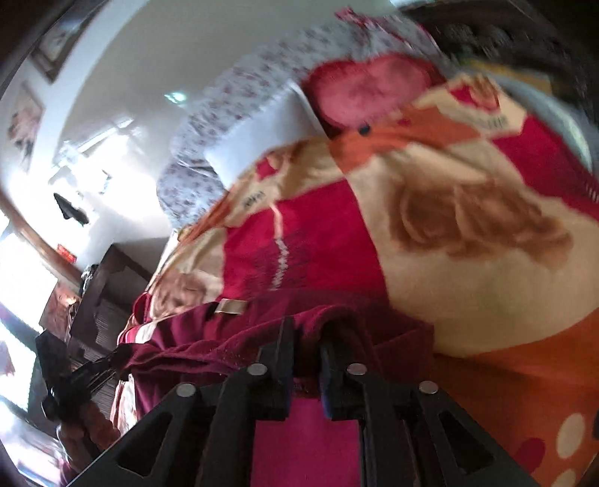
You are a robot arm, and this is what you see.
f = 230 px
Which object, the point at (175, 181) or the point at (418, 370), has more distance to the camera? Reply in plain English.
It's the point at (175, 181).

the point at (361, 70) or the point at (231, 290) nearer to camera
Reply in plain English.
The point at (231, 290) is in front.

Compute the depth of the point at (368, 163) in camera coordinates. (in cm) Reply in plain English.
Approximately 30.2 centimeters.

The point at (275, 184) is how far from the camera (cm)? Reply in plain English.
I'd say 38.7 centimeters.

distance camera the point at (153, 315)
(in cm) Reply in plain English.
Around 43.6 centimeters.

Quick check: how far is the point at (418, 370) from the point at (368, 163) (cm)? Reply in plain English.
Roughly 28.1 centimeters in a straight line.

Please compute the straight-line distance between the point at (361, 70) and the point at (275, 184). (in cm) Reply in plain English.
That's roughly 49.9 centimeters.

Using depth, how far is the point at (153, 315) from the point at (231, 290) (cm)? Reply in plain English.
Approximately 25.0 centimeters.

